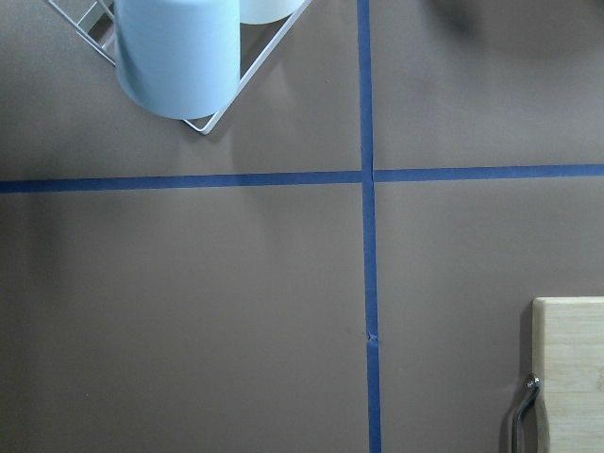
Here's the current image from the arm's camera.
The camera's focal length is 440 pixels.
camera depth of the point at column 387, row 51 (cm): 35.8
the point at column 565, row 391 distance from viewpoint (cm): 34.6
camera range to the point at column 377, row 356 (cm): 36.0
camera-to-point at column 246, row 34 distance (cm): 35.5
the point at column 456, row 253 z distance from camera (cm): 36.0
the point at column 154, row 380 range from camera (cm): 35.9
